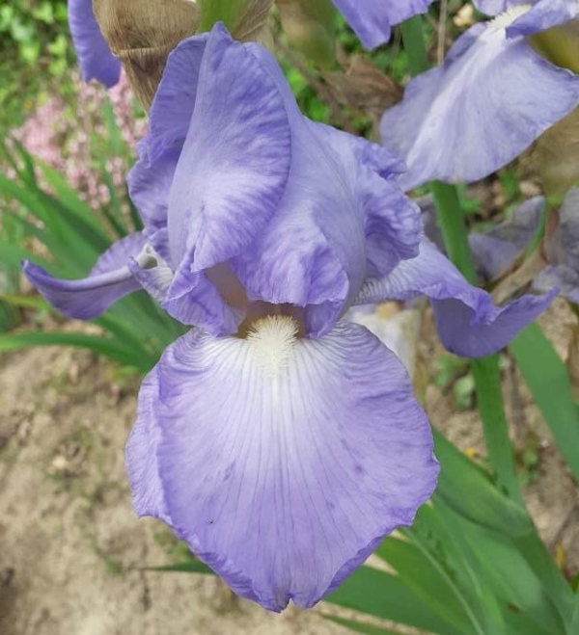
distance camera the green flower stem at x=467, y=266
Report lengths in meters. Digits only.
0.419
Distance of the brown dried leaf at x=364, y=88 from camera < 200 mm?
nope
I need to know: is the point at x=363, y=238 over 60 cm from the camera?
nope
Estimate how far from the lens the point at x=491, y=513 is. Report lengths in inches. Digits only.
15.6
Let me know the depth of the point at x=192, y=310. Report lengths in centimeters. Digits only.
33.6
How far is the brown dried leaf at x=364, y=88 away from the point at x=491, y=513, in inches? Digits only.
5.9
